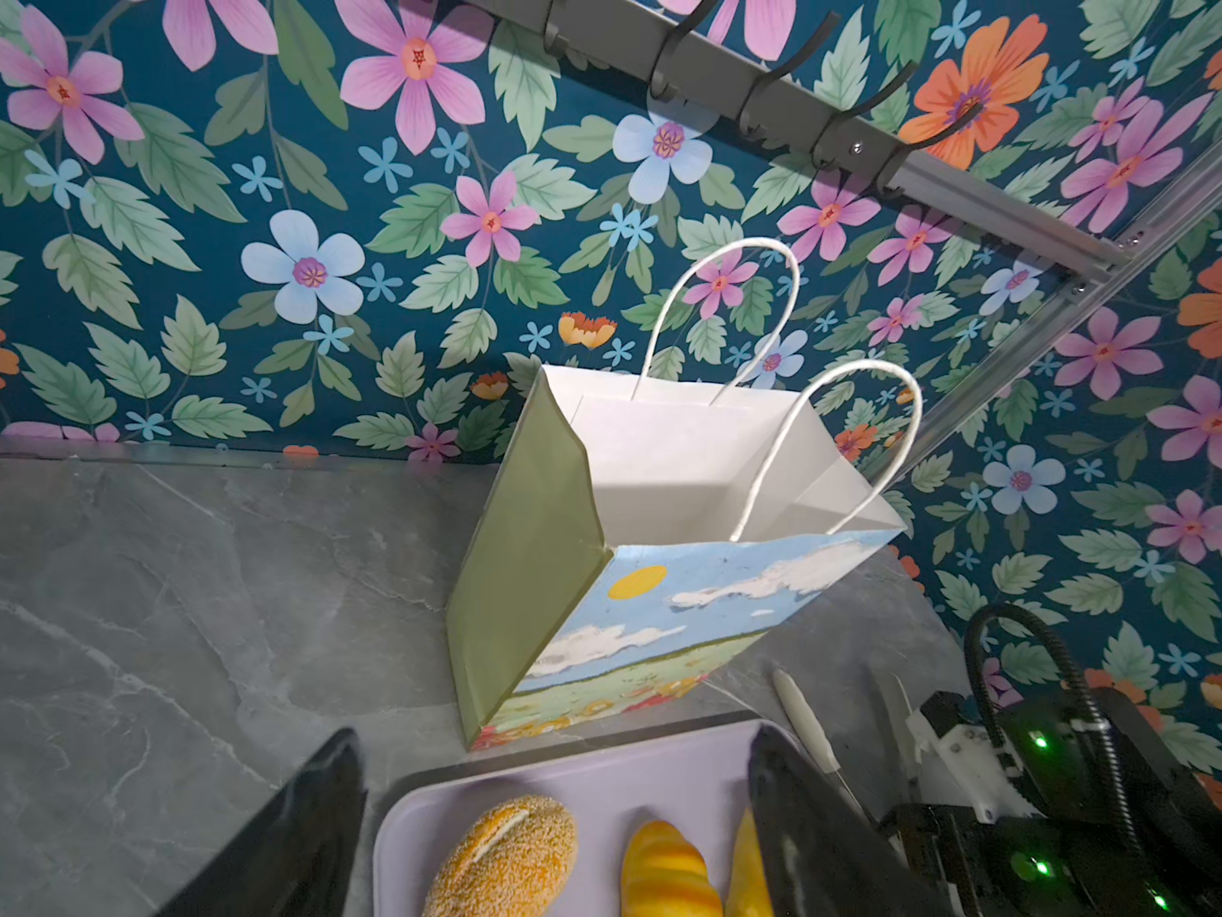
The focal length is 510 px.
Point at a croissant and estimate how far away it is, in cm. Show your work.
Position in the image: (664, 870)
Edges: (622, 868), (706, 868)
Apparent size = 706 - 622 = 84 px
True size: about 5.8 cm
Depth = focal length * true size / apparent size = 510 * 5.8 / 84 = 35.2 cm
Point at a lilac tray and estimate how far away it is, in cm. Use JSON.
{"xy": [679, 778], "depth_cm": 43.8}
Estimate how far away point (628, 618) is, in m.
0.276
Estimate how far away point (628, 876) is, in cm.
36.2
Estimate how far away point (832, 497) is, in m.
0.328
